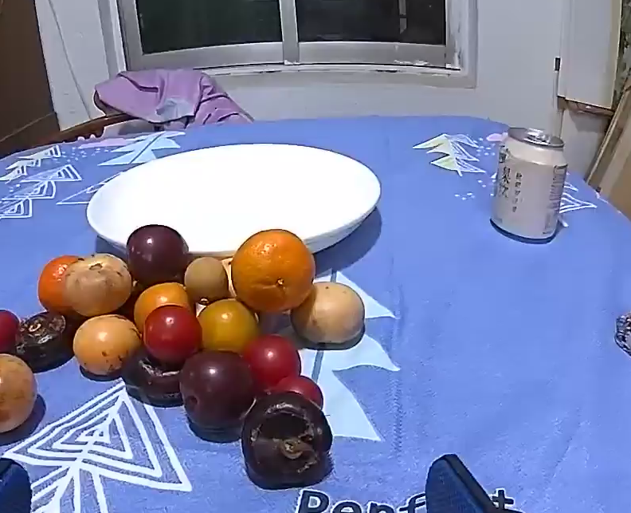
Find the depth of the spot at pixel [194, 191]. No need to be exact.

Roughly 49 cm.

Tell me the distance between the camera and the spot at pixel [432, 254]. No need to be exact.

Depth: 40 cm.

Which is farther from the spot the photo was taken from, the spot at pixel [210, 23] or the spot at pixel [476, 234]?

The spot at pixel [210, 23] is the more distant one.

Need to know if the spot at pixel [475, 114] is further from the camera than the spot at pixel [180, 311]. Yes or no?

Yes

